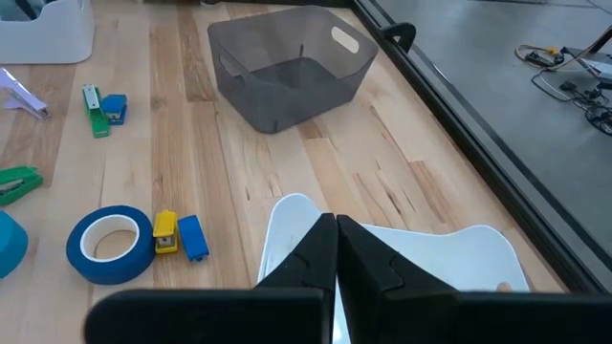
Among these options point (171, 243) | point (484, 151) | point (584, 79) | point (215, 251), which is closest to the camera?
point (171, 243)

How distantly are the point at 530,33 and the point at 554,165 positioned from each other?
2.036 m

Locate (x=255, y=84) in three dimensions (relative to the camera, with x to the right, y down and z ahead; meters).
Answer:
(-0.054, -0.097, 0.336)

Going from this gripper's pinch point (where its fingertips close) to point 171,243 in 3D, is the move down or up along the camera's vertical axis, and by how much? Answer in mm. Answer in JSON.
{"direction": "down", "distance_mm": 41}

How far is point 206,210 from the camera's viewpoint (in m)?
0.310

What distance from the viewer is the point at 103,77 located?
0.402m

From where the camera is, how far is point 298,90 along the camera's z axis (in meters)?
0.357

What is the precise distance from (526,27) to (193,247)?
4.249 meters

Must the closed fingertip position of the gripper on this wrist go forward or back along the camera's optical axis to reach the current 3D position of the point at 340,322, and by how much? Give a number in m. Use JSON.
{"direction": "forward", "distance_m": 0.154}

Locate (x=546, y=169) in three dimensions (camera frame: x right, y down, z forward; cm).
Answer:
(149.8, -2.6, 191.9)

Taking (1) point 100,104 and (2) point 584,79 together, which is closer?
(1) point 100,104

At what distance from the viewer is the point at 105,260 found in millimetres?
240

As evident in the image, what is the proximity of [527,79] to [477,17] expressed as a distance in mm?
1107

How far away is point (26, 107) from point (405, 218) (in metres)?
0.438

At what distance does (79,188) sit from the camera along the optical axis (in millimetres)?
299

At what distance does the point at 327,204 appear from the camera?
0.342m

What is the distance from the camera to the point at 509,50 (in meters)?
2.911

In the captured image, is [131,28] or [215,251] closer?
[215,251]

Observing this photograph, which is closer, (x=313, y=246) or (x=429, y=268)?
(x=313, y=246)

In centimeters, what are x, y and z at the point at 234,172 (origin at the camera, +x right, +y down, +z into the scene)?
(-7.9, -0.1, 34.6)

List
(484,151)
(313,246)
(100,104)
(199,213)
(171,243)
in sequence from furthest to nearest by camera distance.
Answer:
(484,151), (100,104), (199,213), (171,243), (313,246)

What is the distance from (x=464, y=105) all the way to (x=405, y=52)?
185.0 centimetres

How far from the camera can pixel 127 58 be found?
43.4 centimetres

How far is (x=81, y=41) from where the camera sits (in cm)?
40.2

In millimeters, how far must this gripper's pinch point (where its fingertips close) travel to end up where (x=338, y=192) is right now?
247

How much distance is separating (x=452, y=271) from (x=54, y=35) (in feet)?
1.711

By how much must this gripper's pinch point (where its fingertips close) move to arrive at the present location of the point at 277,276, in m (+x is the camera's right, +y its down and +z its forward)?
(-0.016, 0.003, -0.045)
